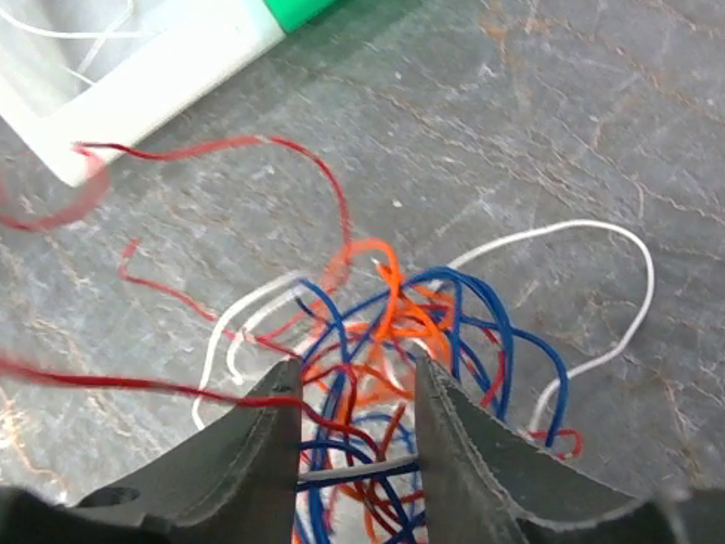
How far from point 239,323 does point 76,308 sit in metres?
0.089

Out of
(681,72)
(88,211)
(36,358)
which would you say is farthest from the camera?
(88,211)

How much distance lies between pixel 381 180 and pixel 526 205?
0.062 metres

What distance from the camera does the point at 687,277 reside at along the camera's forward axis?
0.723 feet

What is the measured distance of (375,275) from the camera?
0.848 feet

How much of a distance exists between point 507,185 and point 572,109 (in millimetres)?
40

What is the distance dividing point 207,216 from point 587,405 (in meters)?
0.182

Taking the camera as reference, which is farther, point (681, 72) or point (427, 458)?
point (681, 72)

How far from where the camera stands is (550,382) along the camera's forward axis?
0.222m

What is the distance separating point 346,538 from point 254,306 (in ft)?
0.332

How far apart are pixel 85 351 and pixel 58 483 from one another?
0.059 metres

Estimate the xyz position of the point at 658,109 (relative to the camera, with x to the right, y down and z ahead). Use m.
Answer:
(0.112, -0.062, 0.245)

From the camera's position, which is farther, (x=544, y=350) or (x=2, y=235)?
(x=2, y=235)

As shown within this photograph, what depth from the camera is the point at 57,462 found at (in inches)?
10.89

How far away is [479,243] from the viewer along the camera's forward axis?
9.81 inches

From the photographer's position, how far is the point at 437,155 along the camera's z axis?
26.8 cm

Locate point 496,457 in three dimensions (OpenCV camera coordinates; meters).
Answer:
(0.019, 0.026, 0.088)

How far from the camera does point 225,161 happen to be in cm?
30.4

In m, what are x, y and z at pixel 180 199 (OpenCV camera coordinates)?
(-0.086, -0.034, 0.305)

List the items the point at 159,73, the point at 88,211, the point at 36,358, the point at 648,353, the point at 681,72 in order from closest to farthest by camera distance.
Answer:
1. the point at 648,353
2. the point at 681,72
3. the point at 159,73
4. the point at 36,358
5. the point at 88,211

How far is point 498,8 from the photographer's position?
28.4 centimetres

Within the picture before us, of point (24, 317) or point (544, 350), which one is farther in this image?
point (24, 317)

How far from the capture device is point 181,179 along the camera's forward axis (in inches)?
12.16
